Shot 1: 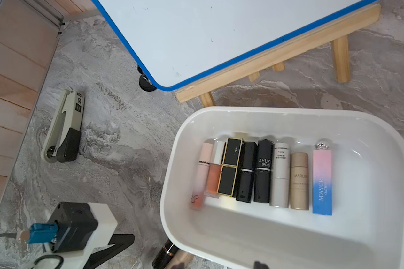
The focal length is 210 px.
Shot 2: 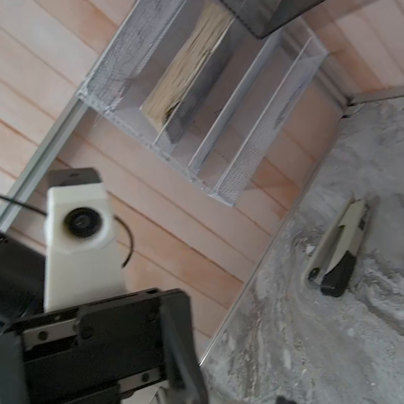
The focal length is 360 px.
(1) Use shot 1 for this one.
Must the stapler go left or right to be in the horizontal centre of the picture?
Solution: right
